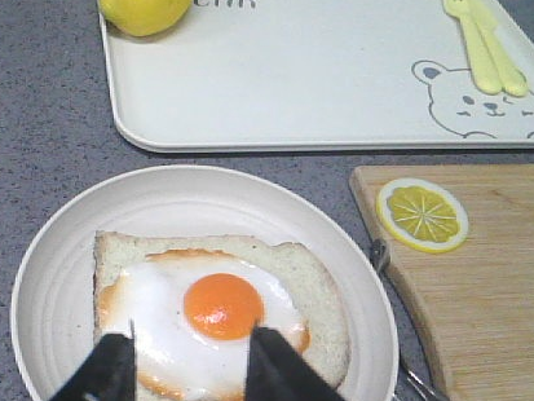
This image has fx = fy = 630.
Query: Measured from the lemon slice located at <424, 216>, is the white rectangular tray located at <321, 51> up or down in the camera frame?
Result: Up.
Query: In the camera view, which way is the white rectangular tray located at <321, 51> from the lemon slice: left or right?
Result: Left.
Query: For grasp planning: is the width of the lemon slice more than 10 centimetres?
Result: No.
